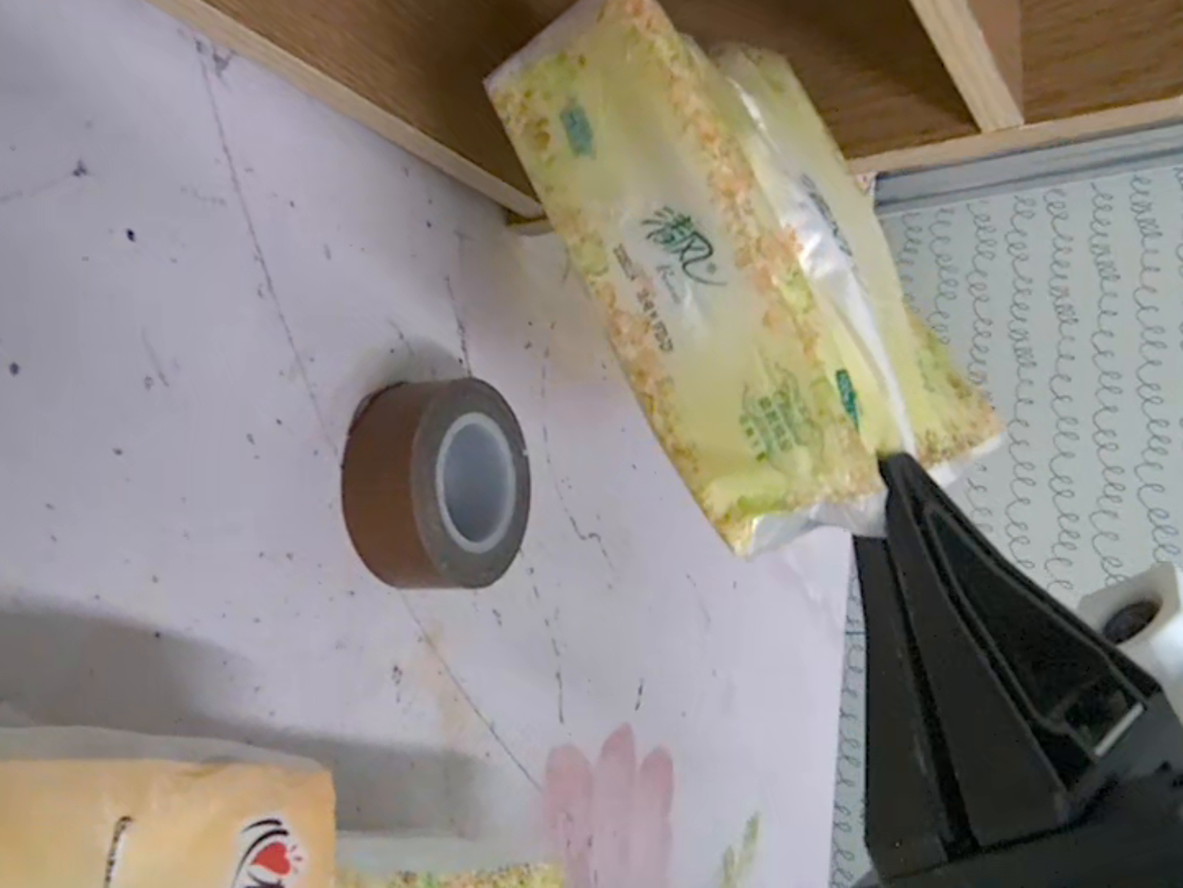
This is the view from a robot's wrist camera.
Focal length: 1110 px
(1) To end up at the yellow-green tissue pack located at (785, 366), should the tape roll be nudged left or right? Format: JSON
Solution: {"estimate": "right"}
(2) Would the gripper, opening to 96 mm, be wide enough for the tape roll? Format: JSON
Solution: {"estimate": true}
